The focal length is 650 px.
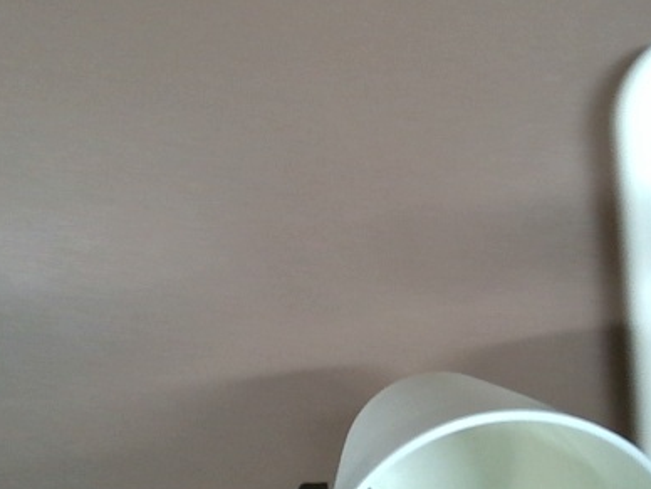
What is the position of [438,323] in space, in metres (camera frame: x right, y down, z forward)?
(0.043, 0.030, 0.244)

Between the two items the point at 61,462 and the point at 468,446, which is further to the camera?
the point at 61,462

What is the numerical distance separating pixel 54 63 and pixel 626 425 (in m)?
0.256

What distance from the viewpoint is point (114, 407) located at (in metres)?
0.249

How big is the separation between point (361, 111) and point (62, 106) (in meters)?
0.110

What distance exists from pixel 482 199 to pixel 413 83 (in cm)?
5.0

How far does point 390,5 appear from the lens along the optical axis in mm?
247

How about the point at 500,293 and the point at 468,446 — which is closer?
the point at 468,446

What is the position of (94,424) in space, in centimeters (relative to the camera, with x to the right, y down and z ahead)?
(-8.8, 6.9, 24.9)

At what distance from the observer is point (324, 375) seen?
24.5 centimetres

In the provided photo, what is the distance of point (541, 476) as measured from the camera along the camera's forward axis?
183mm

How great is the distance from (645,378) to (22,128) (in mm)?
251

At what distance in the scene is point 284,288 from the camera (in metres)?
0.247

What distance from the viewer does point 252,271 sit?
0.247 metres

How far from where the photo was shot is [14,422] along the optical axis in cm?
25.0

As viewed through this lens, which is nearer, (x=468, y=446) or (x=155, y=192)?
(x=468, y=446)

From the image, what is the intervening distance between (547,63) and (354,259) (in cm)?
10.3

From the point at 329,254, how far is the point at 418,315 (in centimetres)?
4.1

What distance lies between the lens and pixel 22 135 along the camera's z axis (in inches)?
9.92

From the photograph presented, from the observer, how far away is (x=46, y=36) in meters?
0.252

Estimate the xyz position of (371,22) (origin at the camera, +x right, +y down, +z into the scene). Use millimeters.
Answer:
(17, -81, 247)
